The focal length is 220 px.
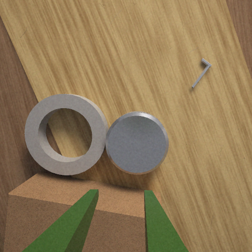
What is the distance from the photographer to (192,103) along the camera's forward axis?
12.17 inches

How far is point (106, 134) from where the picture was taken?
305 mm

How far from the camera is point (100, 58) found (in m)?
0.313

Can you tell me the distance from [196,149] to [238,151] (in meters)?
0.060

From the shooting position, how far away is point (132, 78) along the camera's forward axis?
312 millimetres

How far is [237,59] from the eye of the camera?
0.971 feet

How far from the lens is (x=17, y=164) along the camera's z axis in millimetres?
347

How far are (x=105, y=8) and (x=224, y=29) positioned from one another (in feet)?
0.548

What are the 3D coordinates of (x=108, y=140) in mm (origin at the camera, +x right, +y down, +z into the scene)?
(-23, 19, 291)

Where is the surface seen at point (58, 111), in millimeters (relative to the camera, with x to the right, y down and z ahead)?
(-99, -21, 328)

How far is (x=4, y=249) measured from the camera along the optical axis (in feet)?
0.905

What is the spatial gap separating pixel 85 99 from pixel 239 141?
0.228m

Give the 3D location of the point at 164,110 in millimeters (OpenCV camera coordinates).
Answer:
(56, -23, 314)

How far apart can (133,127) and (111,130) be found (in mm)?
29

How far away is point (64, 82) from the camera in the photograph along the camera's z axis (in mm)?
322

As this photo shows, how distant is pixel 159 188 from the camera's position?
329 mm
